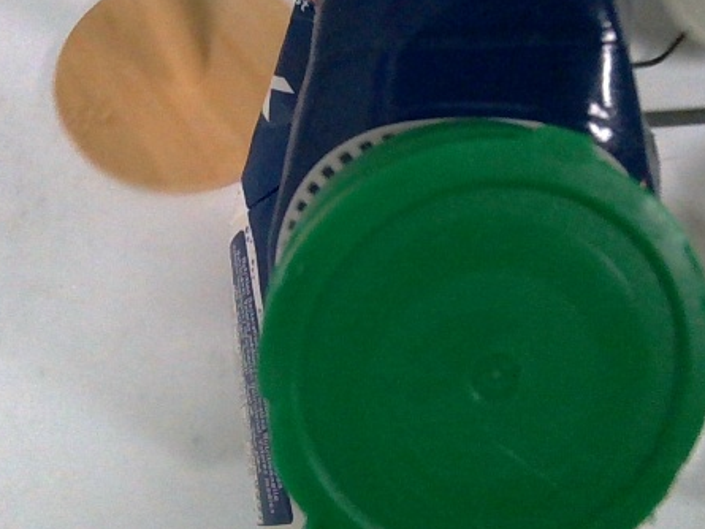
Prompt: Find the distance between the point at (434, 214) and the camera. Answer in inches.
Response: 2.2 inches

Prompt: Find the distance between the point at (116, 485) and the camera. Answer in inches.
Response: 9.9 inches

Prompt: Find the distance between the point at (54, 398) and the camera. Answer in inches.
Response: 10.2 inches

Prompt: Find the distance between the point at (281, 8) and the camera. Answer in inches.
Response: 12.2 inches

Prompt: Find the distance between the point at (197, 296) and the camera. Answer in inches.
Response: 10.8 inches

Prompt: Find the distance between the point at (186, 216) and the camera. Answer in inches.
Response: 11.3 inches

